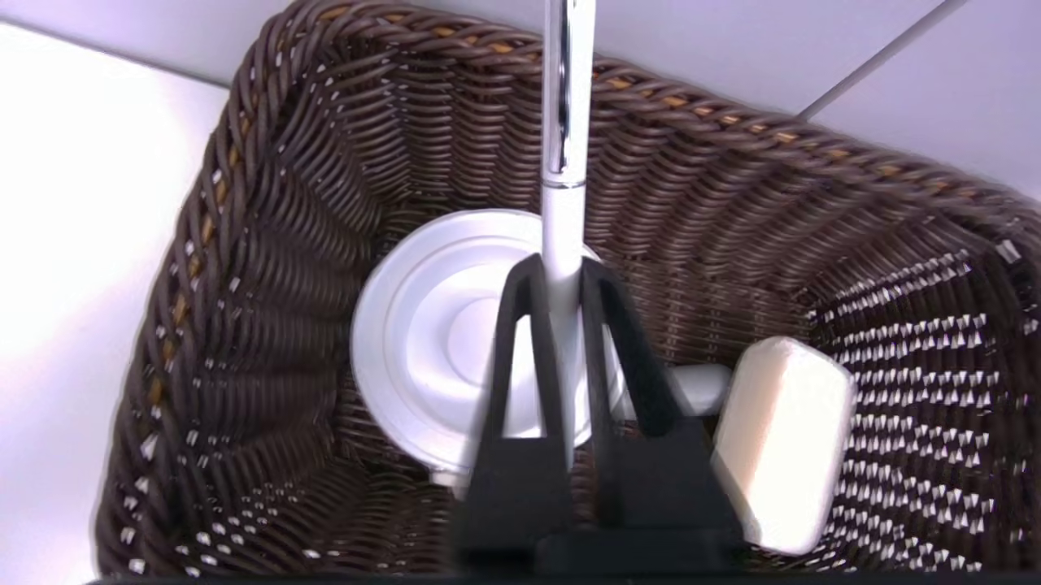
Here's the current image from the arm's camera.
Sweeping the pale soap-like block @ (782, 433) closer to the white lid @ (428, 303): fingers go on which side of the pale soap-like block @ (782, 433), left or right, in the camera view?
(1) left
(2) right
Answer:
(2) right
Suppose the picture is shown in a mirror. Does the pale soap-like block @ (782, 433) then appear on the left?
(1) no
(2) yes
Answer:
(2) yes
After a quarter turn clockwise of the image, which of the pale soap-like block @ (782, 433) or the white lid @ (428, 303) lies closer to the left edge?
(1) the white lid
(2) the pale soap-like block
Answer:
(2) the pale soap-like block
